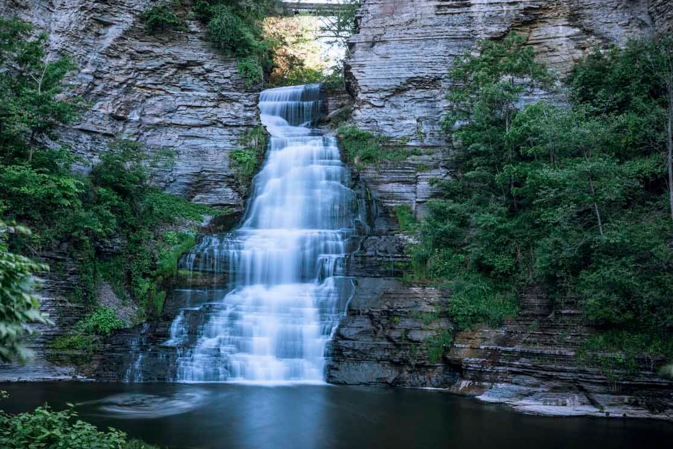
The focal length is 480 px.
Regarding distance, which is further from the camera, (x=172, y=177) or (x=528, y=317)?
(x=172, y=177)

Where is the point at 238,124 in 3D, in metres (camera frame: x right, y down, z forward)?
(-5.20, -5.31, 25.10)

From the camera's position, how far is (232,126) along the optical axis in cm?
2503

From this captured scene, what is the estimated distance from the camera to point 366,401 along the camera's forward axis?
1322cm

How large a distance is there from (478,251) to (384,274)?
11.0ft

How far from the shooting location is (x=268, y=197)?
22.5 metres

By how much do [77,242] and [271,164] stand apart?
1009 cm

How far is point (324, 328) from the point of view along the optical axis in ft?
53.3

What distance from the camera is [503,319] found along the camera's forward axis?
15.6m

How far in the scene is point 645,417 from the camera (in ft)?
40.4

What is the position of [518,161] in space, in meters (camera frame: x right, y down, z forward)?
(7.19, -2.55, 19.80)

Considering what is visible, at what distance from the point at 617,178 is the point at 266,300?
11840mm

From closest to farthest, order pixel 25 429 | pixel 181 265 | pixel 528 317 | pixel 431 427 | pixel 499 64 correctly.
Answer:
1. pixel 25 429
2. pixel 431 427
3. pixel 528 317
4. pixel 181 265
5. pixel 499 64

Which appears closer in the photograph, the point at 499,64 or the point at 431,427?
the point at 431,427

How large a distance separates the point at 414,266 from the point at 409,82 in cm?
1171

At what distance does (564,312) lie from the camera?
14.9 m

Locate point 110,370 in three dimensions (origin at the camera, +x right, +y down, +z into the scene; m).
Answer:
(-7.27, 4.68, 15.12)

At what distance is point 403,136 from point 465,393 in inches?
550

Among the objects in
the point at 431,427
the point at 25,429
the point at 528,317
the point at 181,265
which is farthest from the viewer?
the point at 181,265

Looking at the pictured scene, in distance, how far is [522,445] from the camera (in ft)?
32.4

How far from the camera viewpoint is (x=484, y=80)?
69.7ft

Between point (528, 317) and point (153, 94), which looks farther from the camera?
point (153, 94)

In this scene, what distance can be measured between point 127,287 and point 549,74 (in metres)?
19.8
